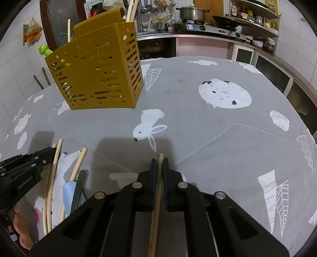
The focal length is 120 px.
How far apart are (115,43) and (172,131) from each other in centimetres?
13.0

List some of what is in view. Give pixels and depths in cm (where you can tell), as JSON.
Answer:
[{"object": "dark handle", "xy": [79, 185], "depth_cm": 10.4}, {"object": "light blue utensil", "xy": [69, 193], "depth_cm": 9.7}, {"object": "green utensil", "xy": [44, 50]}, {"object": "round table", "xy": [227, 138], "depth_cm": 13.6}, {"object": "loose chopsticks", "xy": [79, 162], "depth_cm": 12.8}, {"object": "yellow slotted utensil holder", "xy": [97, 79], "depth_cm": 14.9}]

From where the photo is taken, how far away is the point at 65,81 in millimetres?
151

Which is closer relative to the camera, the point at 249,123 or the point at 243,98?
the point at 249,123

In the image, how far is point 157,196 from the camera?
104mm

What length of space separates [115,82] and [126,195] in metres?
0.145

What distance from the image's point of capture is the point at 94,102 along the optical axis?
185mm

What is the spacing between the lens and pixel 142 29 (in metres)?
0.962

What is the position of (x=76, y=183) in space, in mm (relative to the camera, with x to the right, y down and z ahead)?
(-93, 60, 105)

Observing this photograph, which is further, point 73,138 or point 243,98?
point 243,98

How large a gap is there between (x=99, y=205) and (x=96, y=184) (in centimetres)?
7.3

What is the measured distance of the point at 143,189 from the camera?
0.071 meters

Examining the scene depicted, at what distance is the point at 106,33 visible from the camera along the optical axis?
9.8cm

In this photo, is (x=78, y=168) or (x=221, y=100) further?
(x=221, y=100)

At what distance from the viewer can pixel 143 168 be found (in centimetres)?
12.4

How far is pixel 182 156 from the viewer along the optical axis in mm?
128

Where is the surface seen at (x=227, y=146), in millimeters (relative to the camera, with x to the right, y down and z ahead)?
(82, 20, 129)

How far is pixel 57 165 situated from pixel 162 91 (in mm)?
208
